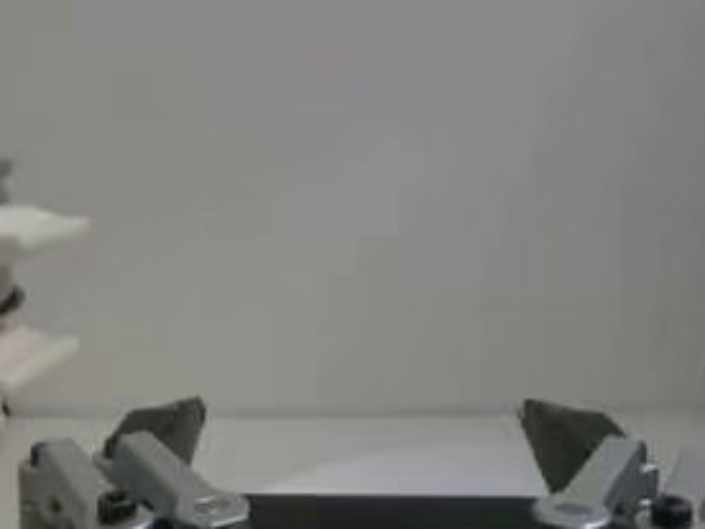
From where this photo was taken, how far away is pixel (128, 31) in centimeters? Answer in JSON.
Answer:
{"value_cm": 66.8}
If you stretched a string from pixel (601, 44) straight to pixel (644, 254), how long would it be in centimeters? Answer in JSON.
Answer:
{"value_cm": 17.4}
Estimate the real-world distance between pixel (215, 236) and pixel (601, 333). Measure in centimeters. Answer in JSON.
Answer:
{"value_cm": 33.0}
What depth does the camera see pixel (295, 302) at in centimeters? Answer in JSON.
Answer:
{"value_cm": 69.6}
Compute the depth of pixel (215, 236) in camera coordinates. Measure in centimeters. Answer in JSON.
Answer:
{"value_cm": 68.8}
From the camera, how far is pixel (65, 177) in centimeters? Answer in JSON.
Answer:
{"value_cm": 68.3}
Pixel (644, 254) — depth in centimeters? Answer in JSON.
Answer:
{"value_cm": 69.6}
